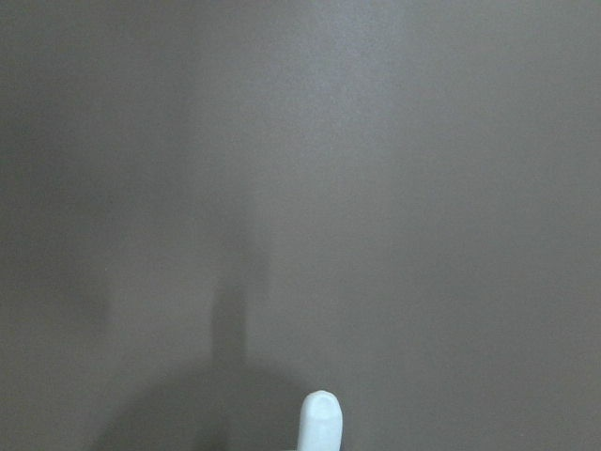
pixel <451, 249> observed depth:
279 millimeters
pixel <443, 375> depth value:
270 millimeters
estimated depth of pixel <569, 344>:
307 millimeters
pixel <343, 274> or pixel <71, 104> nearer camera:
pixel <71, 104>
estimated 3D distance, pixel <569, 344> to pixel <343, 274>:
182 millimeters
range to pixel <199, 77>:
234 millimeters
pixel <277, 59> distance to camera:
249 millimeters
